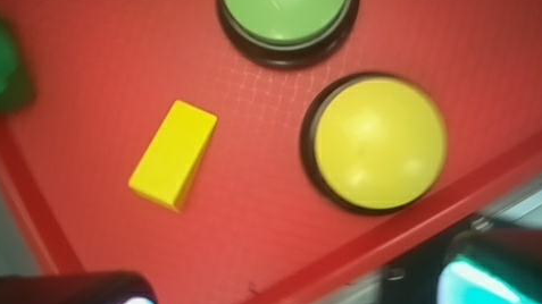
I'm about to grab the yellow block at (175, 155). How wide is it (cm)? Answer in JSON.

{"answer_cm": 3.1}

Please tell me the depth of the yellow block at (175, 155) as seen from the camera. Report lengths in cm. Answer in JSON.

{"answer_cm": 21.9}

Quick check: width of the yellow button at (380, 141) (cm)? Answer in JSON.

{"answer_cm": 7.8}

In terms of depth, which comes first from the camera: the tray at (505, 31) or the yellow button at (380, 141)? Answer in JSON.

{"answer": "yellow button"}

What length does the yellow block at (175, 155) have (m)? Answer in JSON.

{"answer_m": 0.060}

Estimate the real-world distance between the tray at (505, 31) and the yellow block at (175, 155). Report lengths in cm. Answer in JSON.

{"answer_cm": 21.9}

